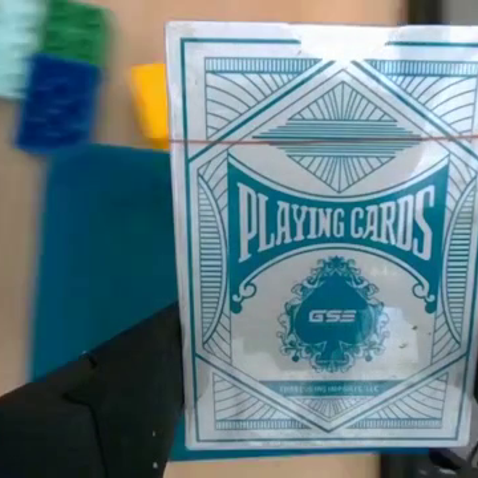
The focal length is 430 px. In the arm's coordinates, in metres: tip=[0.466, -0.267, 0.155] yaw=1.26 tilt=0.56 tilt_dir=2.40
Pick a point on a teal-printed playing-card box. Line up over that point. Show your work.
Teal-printed playing-card box: pixel (340, 239)
Spot straight below the gripper: (323, 314)
Offset right in the image ≈ -0.005 m, after correcting for the viewing angle (in raw pixels, the point is right of the landing spot)
Offset up in the image ≈ 0.016 m
Image right, in the arm's axes = (cos(yaw), sin(yaw)) = (cos(1.26), sin(1.26)) = (0.306, 0.952)
Image up, in the arm's axes = (-sin(yaw), cos(yaw)) = (-0.952, 0.306)
Move = offset right * image right + offset up * image up = -0.005 * (0.306, 0.952) + 0.016 * (-0.952, 0.306) = (-0.017, 0.000) m
New position = tip + move = (0.466, -0.267) + (-0.017, 0.000) = (0.449, -0.267) m
Distance to move = sqrt((-0.017)^2 + 0.000^2) = 0.017 m
Lined up already (within 0.02 m)? 0.017 < 0.02, so yes
